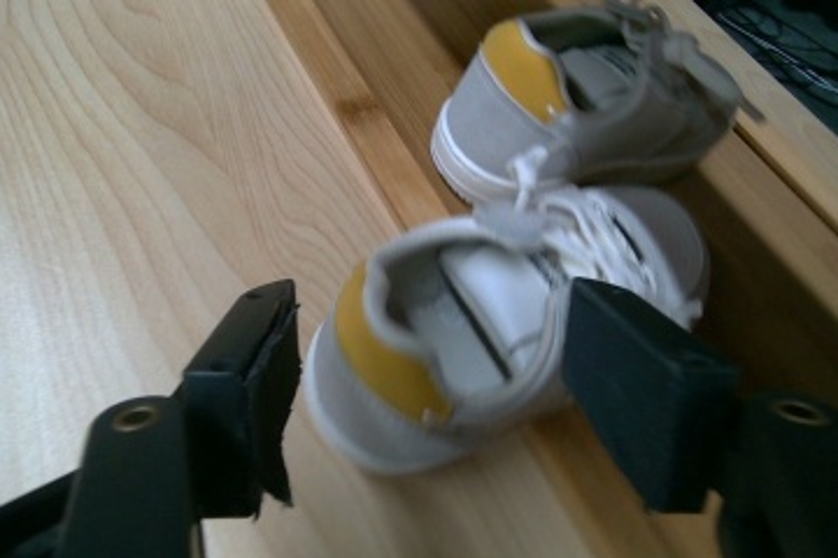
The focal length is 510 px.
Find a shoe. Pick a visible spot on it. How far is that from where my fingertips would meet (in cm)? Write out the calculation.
Where the fingertips would meet: pixel (430, 308), depth ~ 11.2 cm
Shoe: pixel (587, 84), depth ~ 19.6 cm
Forward = object depth - fingertip depth = 19.6 - 11.2 = 8.4 cm
Right of the fingertips ~ 6.8 cm
Down from the fingertips ~ -8.2 cm
Distance = sqrt(forward**2 + right**2 + down**2) = sqrt(8.4**2 + 6.8**2 + (-8.2)**2) = 13.6 cm
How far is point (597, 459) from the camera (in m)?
0.186
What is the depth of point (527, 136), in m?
0.197
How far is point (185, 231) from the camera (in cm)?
20.6
